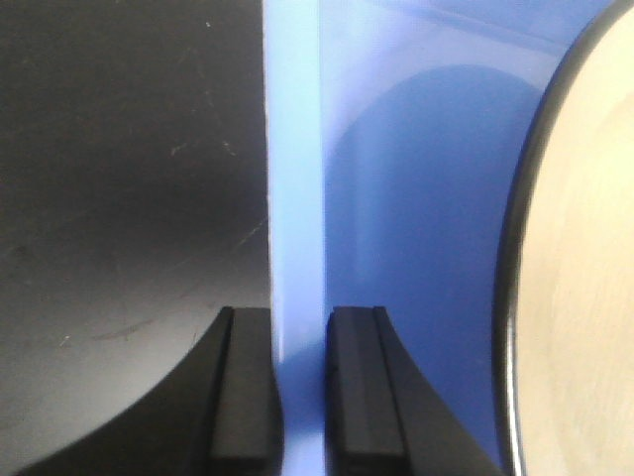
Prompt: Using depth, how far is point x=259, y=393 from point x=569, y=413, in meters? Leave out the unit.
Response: 0.110

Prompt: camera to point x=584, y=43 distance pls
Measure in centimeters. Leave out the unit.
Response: 11.1

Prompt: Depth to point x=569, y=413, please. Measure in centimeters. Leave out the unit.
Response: 14.4

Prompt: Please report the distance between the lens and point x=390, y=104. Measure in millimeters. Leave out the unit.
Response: 177

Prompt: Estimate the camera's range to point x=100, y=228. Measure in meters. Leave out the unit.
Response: 0.319

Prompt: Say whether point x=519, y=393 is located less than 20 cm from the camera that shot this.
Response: yes

